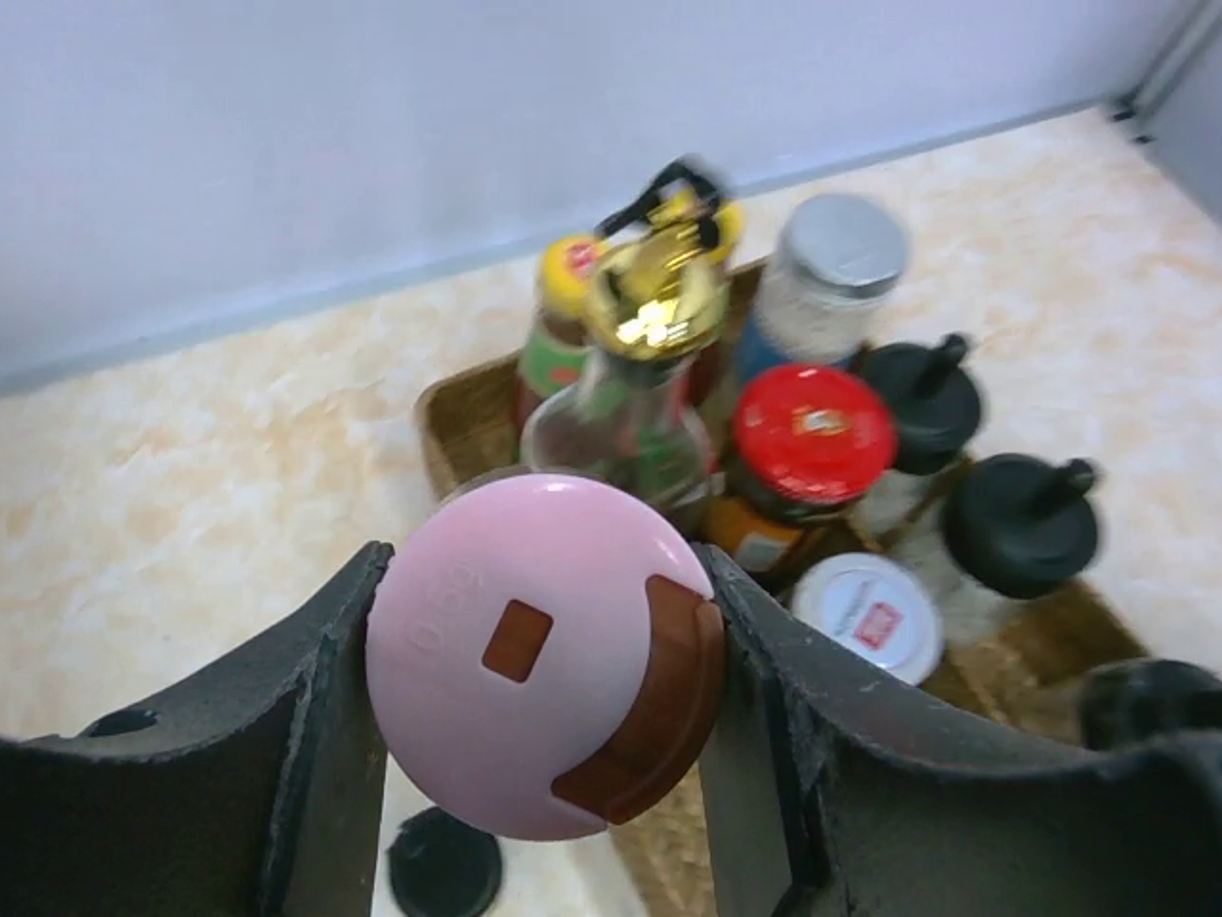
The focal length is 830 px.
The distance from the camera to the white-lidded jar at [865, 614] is 34.6cm.
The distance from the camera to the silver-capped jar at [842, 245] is 37.6cm.
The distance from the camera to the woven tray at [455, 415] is 46.5cm.
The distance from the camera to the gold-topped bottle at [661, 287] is 20.5cm.
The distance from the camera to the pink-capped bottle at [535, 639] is 10.5cm.
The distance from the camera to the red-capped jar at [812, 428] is 34.2cm.
